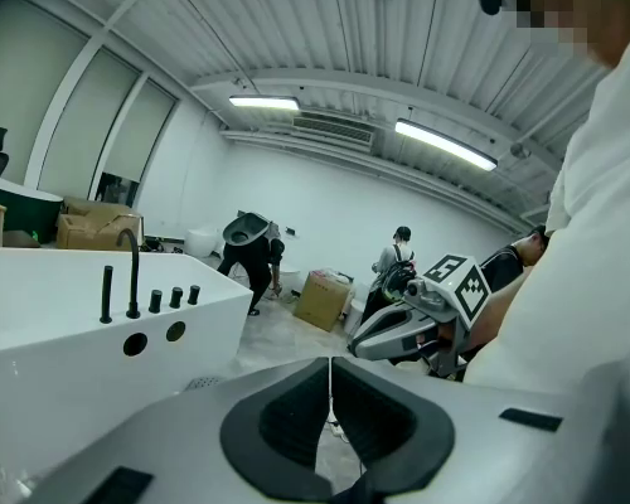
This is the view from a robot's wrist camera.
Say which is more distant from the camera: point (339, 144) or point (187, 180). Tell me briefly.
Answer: Of point (339, 144) and point (187, 180), the one farther from the camera is point (187, 180).
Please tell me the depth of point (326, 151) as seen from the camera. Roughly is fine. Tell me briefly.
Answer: The z-distance from the camera to point (326, 151) is 3.0 m.
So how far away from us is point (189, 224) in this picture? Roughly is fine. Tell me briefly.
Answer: From where the picture was taken, point (189, 224) is about 3.6 m away.
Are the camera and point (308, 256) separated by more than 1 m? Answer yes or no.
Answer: Yes
